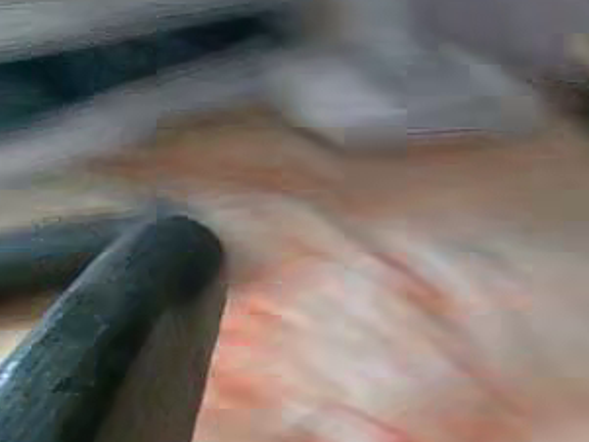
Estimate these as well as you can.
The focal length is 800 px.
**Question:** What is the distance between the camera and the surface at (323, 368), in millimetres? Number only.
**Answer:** 443

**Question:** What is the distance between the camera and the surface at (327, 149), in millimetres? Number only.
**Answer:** 808

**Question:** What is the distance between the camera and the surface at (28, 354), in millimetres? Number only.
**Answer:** 74

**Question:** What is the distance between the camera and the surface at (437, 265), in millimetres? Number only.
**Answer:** 538

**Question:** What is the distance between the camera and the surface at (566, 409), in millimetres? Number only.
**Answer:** 380

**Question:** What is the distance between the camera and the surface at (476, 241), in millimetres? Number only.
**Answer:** 563

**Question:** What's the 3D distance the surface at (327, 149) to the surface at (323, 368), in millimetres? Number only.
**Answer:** 396

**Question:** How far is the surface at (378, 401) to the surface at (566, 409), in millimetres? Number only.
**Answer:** 95

